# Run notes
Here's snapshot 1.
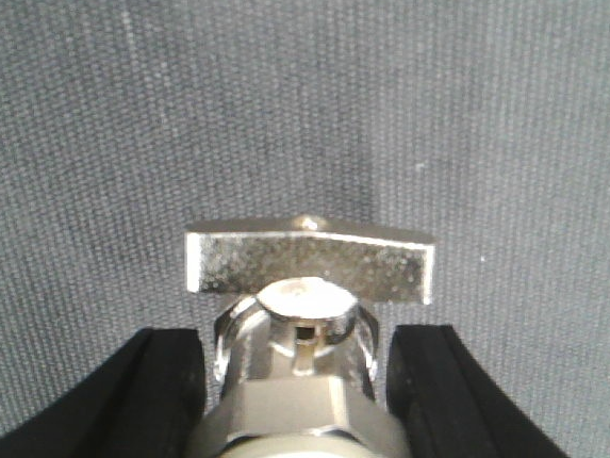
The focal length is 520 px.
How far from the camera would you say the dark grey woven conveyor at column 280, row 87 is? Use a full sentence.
The camera depth at the dark grey woven conveyor at column 280, row 87 is 13.6 centimetres.
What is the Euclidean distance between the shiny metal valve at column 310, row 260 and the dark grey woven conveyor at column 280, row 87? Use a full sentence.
Measured point to point, the shiny metal valve at column 310, row 260 and the dark grey woven conveyor at column 280, row 87 are 5.7 centimetres apart.
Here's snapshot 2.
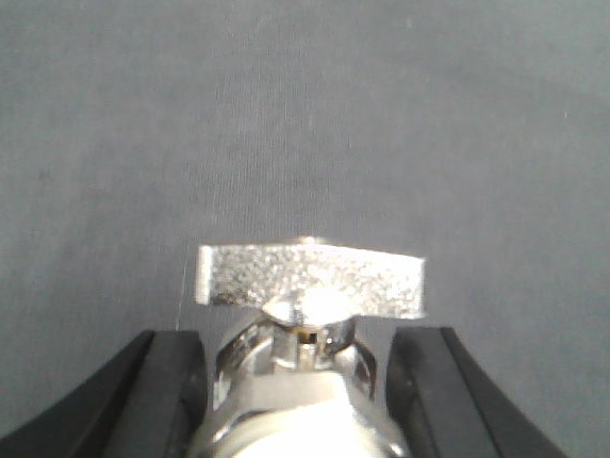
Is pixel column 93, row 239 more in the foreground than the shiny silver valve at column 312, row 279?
No
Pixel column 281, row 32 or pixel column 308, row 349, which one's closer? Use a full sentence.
In the depth comparison of pixel column 308, row 349 and pixel column 281, row 32, the closer one is pixel column 308, row 349.
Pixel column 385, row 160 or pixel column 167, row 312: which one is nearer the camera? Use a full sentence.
Between pixel column 385, row 160 and pixel column 167, row 312, the one more in the foreground is pixel column 167, row 312.
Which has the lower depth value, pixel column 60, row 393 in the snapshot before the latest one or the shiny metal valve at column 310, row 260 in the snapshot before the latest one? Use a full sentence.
Between pixel column 60, row 393 in the snapshot before the latest one and the shiny metal valve at column 310, row 260 in the snapshot before the latest one, the one more in the foreground is the shiny metal valve at column 310, row 260 in the snapshot before the latest one.
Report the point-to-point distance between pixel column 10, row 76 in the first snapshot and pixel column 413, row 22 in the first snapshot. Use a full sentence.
The distance of pixel column 10, row 76 in the first snapshot from pixel column 413, row 22 in the first snapshot is about 10.3 centimetres.
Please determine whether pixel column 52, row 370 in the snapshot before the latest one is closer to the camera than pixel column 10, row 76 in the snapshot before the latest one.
No
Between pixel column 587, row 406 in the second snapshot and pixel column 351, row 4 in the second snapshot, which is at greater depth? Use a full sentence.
Between pixel column 587, row 406 in the second snapshot and pixel column 351, row 4 in the second snapshot, the more distant from the lens is pixel column 351, row 4 in the second snapshot.
